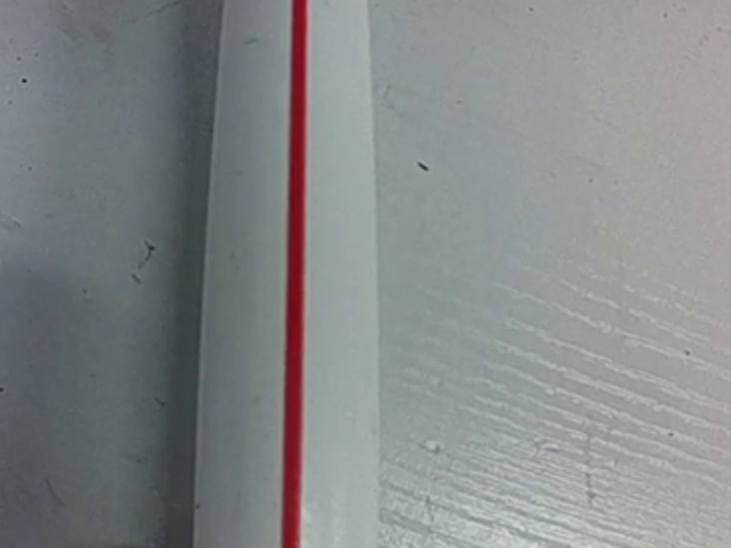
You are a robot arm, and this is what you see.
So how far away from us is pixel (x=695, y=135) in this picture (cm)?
14.4 centimetres

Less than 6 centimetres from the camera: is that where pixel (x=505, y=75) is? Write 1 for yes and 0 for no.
0

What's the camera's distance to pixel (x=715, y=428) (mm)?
123 millimetres

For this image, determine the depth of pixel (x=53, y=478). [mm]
100 millimetres

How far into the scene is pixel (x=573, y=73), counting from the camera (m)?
0.142 metres

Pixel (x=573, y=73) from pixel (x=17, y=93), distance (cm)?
11.7 centimetres

